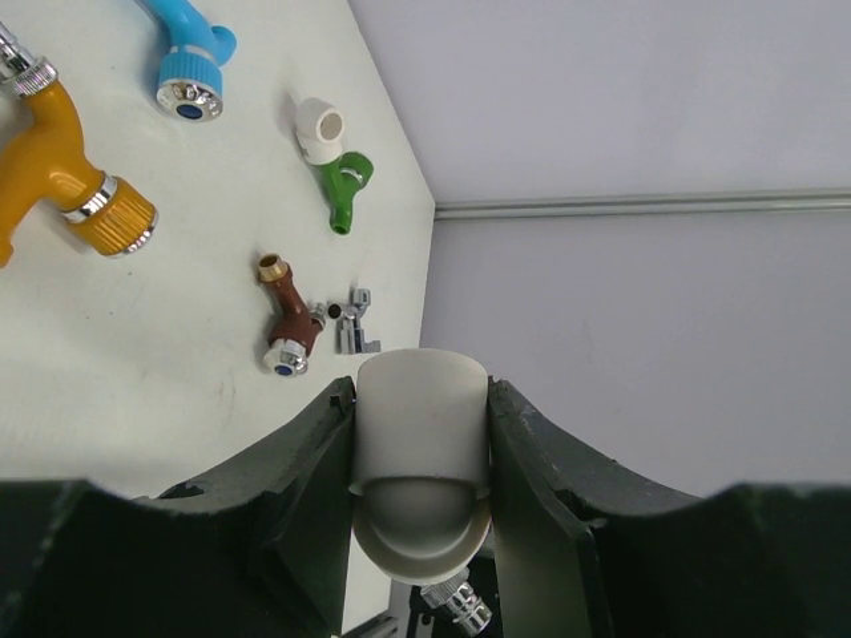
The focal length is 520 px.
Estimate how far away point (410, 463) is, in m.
0.115
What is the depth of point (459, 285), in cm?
98.5
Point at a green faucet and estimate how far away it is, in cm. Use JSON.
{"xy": [347, 176], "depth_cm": 56.2}
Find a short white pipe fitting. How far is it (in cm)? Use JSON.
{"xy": [321, 125], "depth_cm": 47.9}
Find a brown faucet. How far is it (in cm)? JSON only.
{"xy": [294, 335], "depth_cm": 45.1}
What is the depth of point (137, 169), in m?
0.314
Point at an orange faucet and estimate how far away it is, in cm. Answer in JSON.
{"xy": [45, 165], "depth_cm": 23.5}
